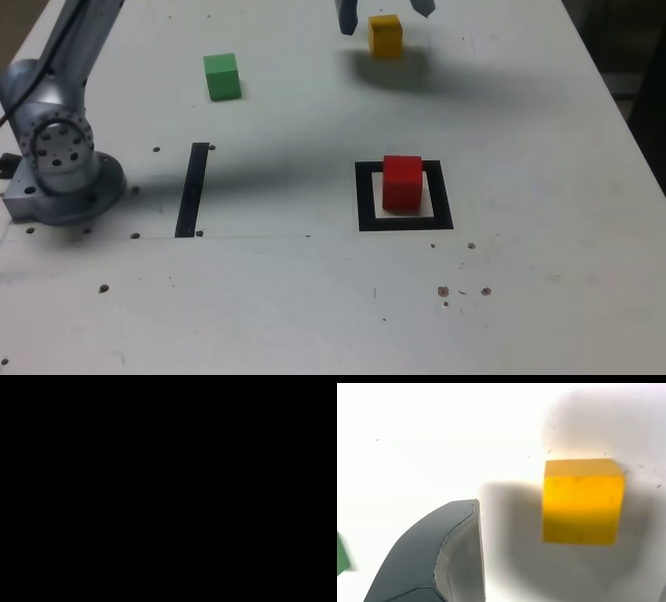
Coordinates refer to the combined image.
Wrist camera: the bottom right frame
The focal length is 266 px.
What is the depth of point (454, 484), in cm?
19.8
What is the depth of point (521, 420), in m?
0.167
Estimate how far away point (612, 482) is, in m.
0.132
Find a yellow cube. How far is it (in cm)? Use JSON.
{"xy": [582, 500], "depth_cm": 13.9}
